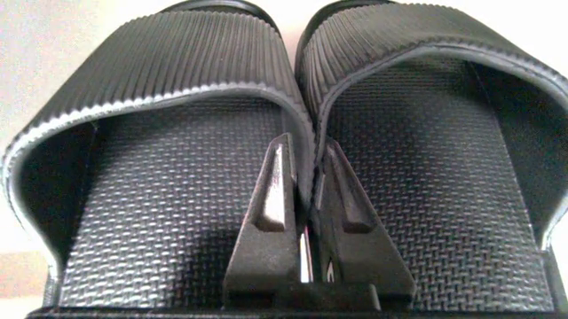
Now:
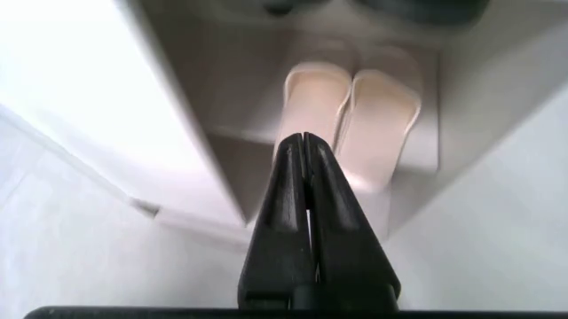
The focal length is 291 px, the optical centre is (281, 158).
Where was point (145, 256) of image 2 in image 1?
out of view
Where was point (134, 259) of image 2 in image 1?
out of view
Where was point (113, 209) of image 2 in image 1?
out of view
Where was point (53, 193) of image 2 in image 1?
out of view
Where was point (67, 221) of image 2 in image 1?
out of view
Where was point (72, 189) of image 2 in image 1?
out of view
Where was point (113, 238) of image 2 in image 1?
out of view
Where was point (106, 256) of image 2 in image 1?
out of view
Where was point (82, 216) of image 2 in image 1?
out of view
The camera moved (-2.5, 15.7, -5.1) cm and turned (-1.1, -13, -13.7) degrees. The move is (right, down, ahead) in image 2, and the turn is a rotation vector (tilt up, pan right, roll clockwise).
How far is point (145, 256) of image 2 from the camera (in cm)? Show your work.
In image 1: out of view, so can't triangulate
Estimated depth ≈ 75.4 cm
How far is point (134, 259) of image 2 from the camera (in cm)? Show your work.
In image 1: out of view, so can't triangulate
Estimated depth ≈ 75.7 cm
